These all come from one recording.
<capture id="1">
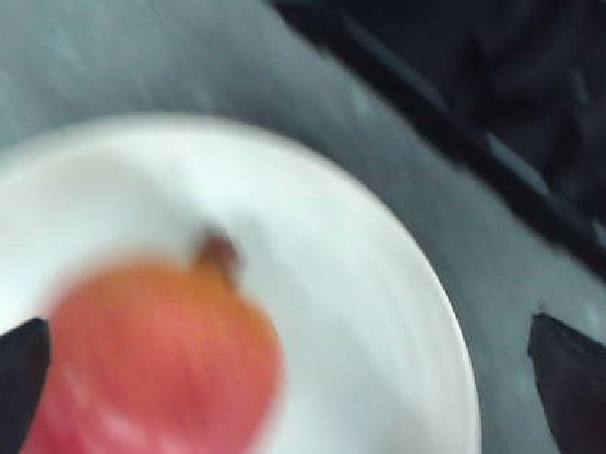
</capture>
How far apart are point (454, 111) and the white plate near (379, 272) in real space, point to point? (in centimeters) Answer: 6.6cm
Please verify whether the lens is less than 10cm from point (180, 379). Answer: no
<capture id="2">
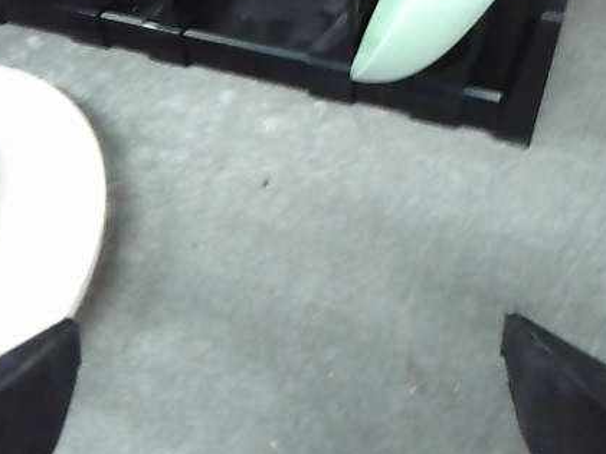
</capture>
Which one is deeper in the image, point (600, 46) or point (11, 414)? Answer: point (600, 46)
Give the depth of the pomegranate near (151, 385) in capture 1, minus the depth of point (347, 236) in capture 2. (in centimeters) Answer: -12.8cm
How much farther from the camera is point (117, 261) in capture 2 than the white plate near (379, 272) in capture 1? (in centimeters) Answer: 4.7cm
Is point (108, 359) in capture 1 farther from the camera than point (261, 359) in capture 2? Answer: no
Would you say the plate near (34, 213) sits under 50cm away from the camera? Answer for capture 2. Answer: yes
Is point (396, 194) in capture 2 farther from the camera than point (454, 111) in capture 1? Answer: yes
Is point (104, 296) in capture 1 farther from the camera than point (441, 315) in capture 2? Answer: no
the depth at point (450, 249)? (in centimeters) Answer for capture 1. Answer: 25.7cm
